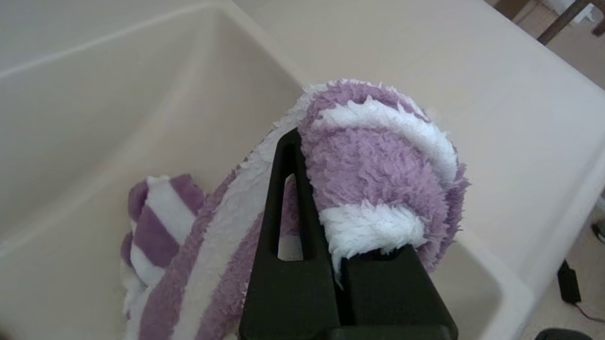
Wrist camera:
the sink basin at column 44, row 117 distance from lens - 28.6 cm
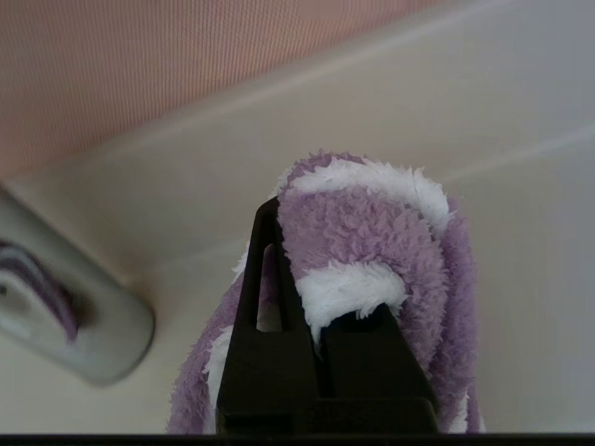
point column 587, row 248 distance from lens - 16.8 cm
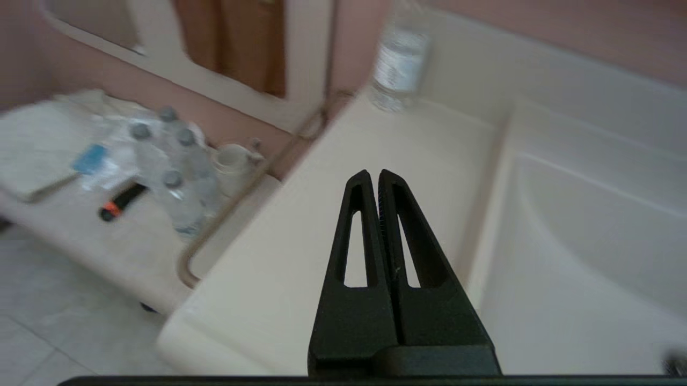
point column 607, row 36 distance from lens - 43.3 cm
